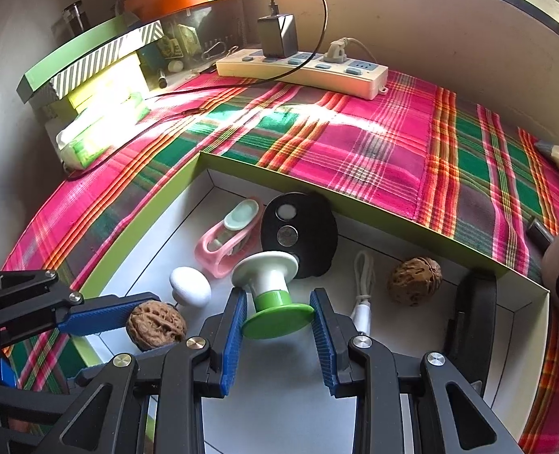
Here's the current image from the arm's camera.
(1) Guess how far the green-rimmed tray at (x=342, y=204) is from the lens. Use centimetres.
Solution: 12.5
(2) Estimate depth: the power strip at (x=302, y=67). Use centimetres.
Solution: 26.4
(3) Tell me whether the plaid cloth at (x=379, y=151) is closer to the camera than the surface at (x=401, y=306).
Solution: no
(4) What's the range from the camera to the surface at (x=222, y=175) (centimetres)?
Solution: 16.5
(5) How far from the camera would you say the surface at (x=408, y=270) is (centimetres)?
Solution: 10.2
(6) Please give distance of the green-rimmed tray at (x=342, y=204) from the power strip at (x=302, y=67). Use centimetres.
Solution: 23.3
